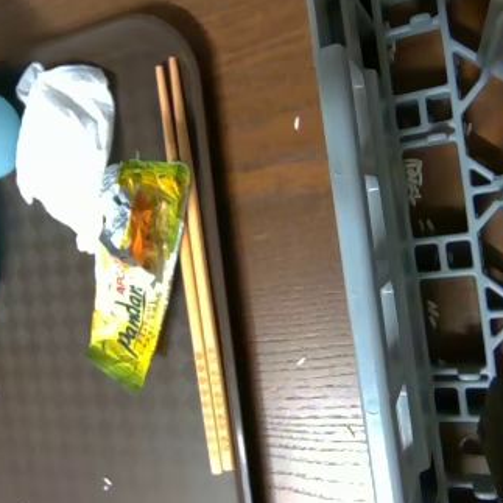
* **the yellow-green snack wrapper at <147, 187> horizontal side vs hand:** left
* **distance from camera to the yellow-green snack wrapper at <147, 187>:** 25.6 centimetres
